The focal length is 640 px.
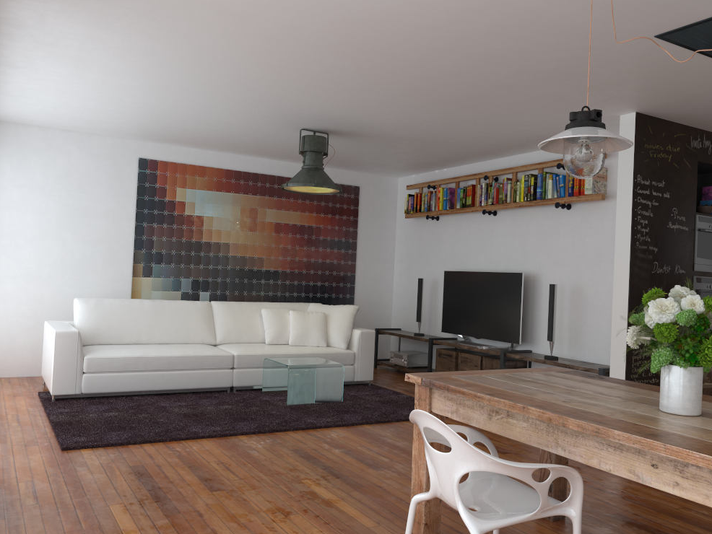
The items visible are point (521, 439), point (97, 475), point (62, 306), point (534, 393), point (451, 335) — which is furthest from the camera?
point (451, 335)

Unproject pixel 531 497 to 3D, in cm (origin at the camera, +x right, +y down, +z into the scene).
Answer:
(62, 81, 227)

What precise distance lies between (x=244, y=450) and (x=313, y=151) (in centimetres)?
287

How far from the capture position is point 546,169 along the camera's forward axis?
6332 millimetres

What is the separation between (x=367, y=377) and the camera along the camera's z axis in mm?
6686

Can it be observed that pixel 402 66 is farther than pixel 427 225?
No

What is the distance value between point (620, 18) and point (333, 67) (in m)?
1.75

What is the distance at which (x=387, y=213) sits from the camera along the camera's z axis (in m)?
8.51

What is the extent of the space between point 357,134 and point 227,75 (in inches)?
74.5

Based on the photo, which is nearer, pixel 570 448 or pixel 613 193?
pixel 570 448

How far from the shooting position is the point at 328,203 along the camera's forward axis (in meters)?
8.05

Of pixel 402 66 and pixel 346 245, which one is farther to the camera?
pixel 346 245

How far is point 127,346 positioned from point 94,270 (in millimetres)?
1253

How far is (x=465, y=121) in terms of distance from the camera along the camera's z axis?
5.40 meters

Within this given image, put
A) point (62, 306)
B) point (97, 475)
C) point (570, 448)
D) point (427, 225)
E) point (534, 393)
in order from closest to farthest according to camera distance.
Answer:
point (570, 448) → point (534, 393) → point (97, 475) → point (62, 306) → point (427, 225)

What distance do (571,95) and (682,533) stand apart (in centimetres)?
288

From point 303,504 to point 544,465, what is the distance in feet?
5.18

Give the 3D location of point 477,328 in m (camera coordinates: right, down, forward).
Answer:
(1.29, 0.65, 6.80)

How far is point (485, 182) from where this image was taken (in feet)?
23.3

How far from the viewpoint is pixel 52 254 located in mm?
6464

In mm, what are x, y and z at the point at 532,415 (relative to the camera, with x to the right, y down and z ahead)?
(604, 507, 2197)

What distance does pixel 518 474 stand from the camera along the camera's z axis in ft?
6.72

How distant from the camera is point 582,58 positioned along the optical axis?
12.4 feet
